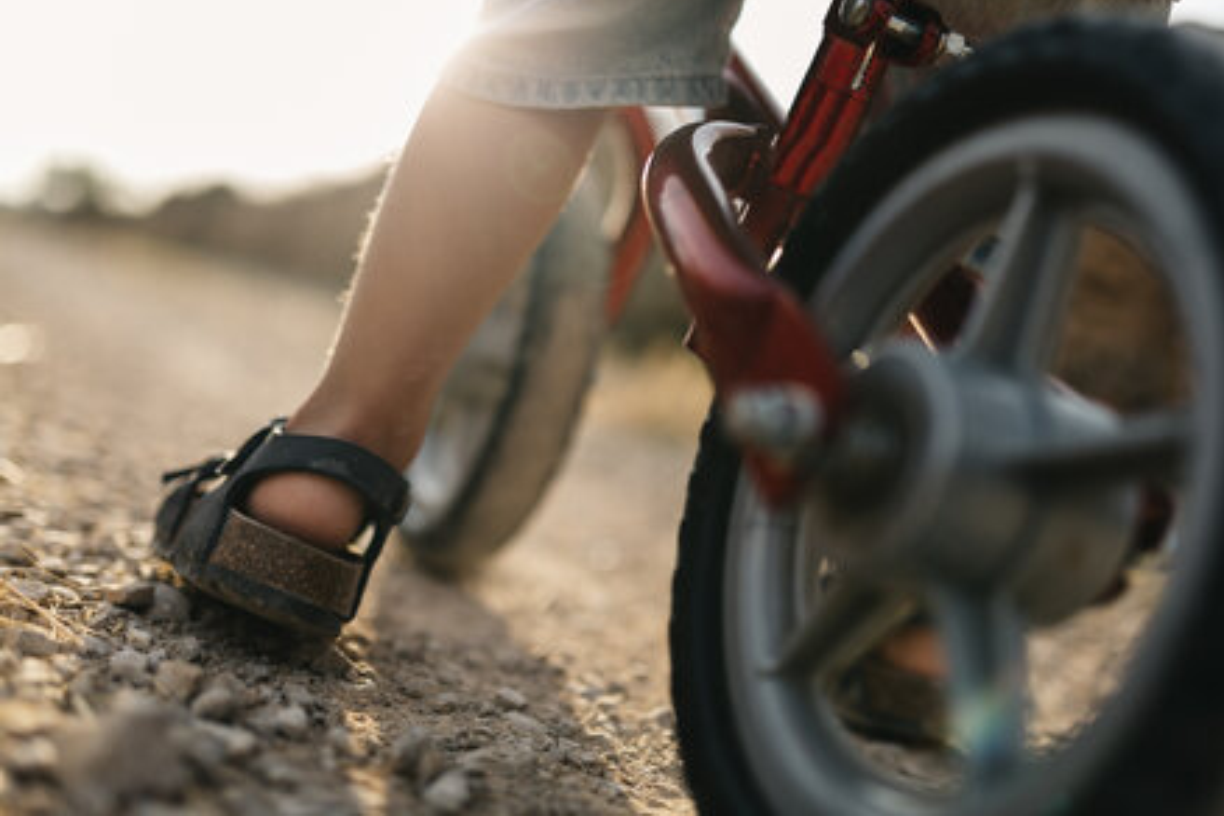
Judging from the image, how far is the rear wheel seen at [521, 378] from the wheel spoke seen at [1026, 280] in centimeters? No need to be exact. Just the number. 47
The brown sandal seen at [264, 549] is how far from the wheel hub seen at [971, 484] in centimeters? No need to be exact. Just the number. 29
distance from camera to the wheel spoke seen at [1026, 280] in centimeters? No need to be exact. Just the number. 49
